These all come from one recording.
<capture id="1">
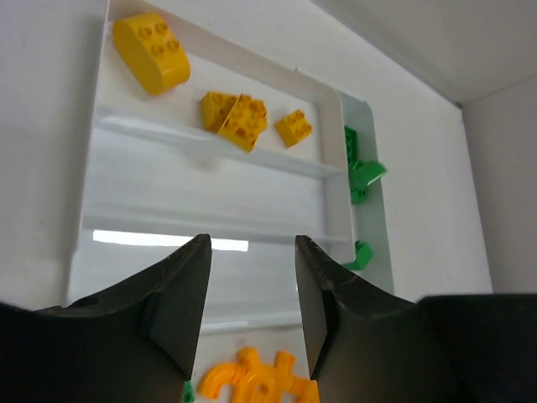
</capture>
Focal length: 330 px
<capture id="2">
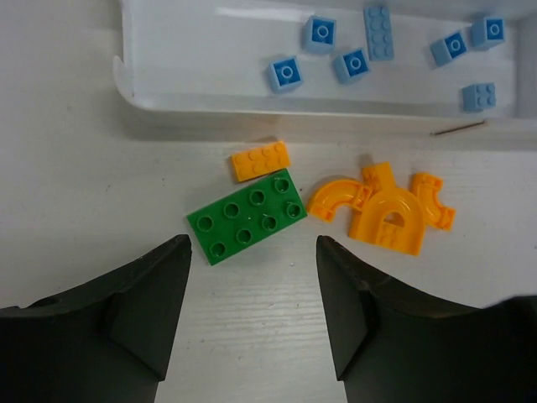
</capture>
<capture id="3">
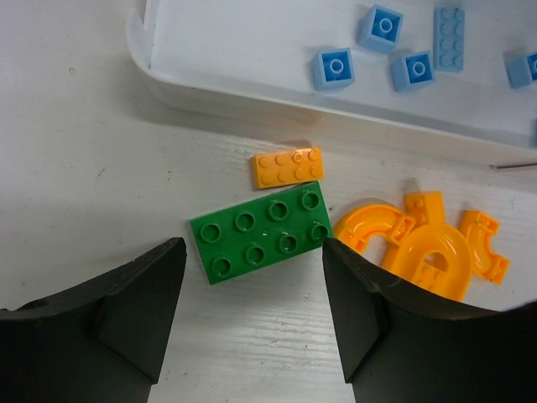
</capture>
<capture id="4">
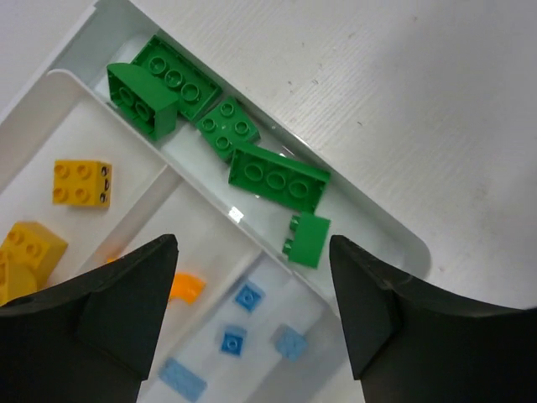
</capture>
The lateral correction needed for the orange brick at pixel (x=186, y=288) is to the left.
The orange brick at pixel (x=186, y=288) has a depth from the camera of 23 centimeters.
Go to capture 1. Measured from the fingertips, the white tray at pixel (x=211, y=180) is 17 centimeters away.
